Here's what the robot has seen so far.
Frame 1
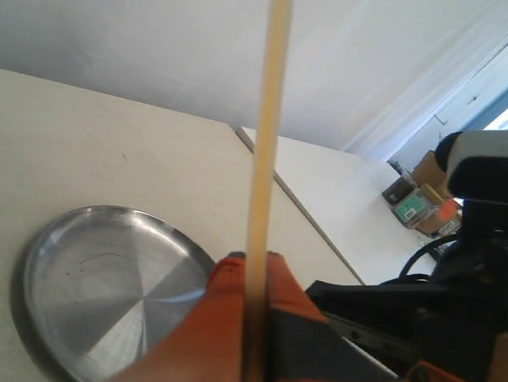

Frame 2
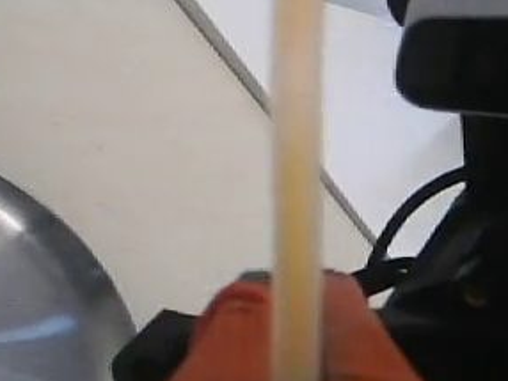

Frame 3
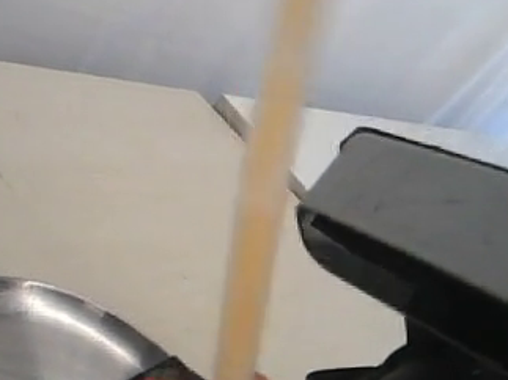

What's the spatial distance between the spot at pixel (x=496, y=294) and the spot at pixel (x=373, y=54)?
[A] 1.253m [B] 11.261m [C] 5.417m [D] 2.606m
A
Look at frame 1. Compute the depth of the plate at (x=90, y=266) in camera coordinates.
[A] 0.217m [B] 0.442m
B
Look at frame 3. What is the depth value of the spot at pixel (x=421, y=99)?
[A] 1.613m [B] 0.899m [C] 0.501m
A
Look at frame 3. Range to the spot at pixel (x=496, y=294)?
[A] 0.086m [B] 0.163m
B
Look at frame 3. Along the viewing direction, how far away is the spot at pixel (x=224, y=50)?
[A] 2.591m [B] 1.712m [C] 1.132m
C
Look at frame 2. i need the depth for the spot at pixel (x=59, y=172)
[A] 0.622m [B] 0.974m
A
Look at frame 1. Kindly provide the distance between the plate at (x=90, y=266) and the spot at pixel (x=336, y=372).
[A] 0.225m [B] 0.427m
B
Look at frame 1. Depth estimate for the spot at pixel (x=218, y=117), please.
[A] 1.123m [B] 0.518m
A
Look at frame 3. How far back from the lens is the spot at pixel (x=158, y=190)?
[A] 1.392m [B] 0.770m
B
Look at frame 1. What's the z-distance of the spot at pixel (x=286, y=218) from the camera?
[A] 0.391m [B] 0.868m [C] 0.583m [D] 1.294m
B
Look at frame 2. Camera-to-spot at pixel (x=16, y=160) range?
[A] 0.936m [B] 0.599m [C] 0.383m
B
